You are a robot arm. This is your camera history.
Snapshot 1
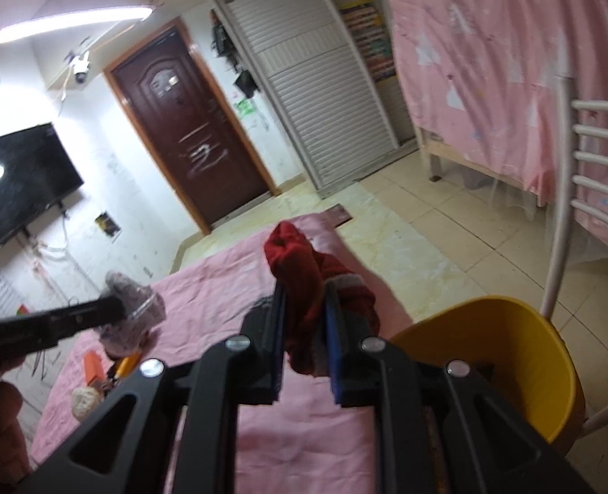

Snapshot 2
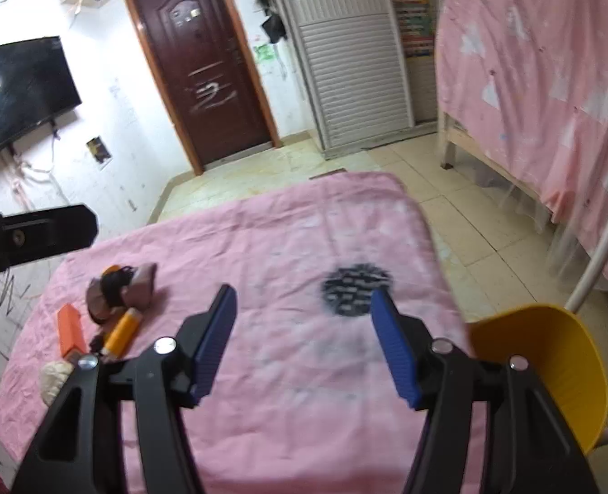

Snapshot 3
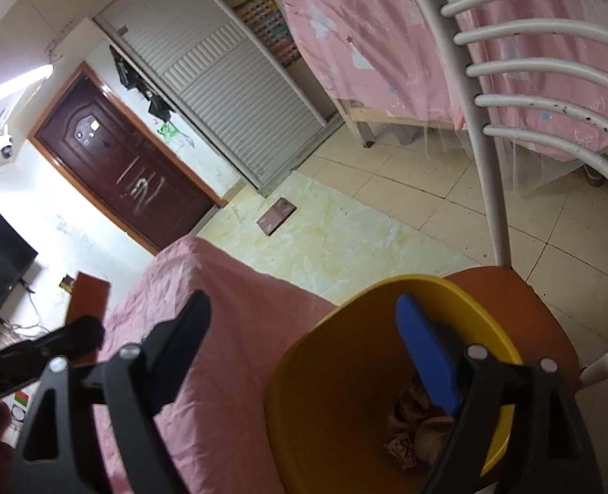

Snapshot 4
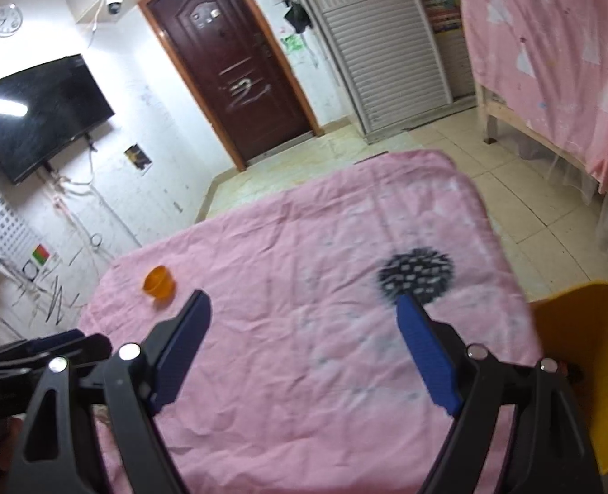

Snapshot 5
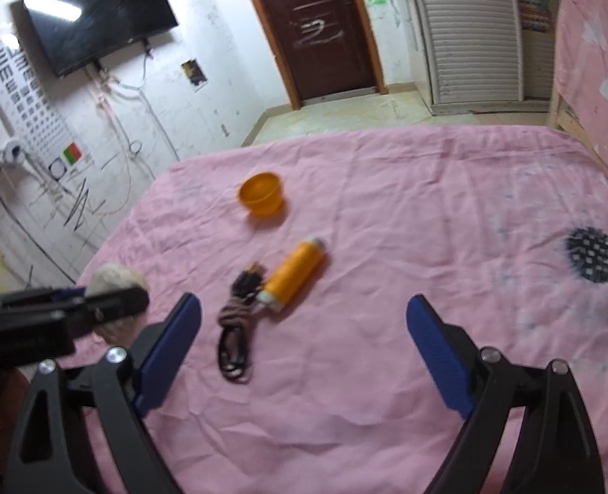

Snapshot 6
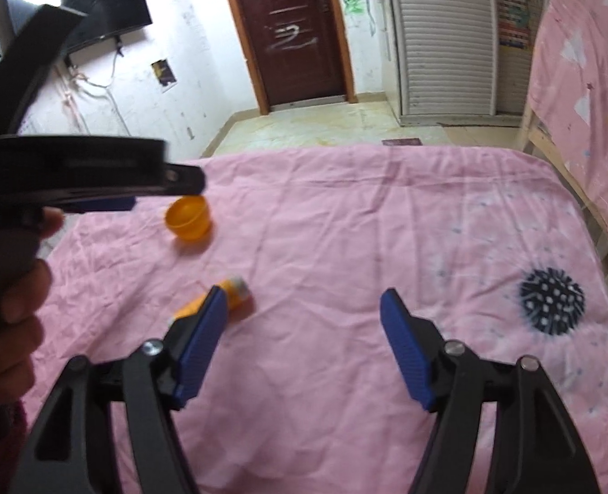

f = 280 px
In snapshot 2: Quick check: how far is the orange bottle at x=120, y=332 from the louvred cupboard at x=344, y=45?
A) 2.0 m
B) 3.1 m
A
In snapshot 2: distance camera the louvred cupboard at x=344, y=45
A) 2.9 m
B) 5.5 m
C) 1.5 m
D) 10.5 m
C
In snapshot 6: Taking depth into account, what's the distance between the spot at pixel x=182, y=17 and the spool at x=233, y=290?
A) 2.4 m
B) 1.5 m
A
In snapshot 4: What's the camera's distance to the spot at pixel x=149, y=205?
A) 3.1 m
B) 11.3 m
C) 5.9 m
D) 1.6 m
D
